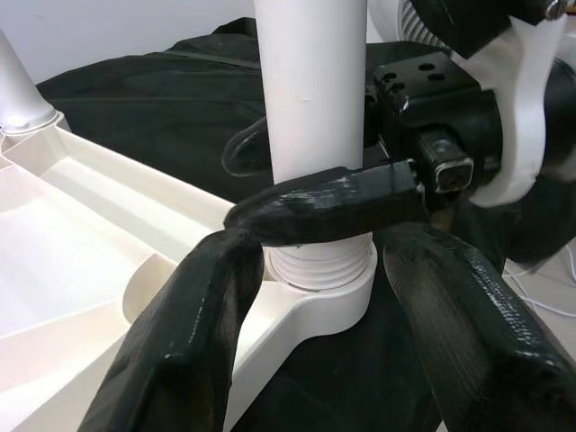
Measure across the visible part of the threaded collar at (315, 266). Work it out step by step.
Actual size ~ 4.9 cm
Edges: (269, 273), (369, 258)
Size in the image = sqrt((369 - 269)**2 + (273 - 258)**2) = 101 px
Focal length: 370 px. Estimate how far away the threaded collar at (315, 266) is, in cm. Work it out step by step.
Depth = focal length * actual size / size in the image = 370 * 4.9 / 101 = 18.0 cm
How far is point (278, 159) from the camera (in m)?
0.150
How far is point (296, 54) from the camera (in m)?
0.124
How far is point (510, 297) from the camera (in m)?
0.065
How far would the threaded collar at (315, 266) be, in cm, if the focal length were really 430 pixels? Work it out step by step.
Depth = focal length * actual size / size in the image = 430 * 4.9 / 101 = 20.9 cm
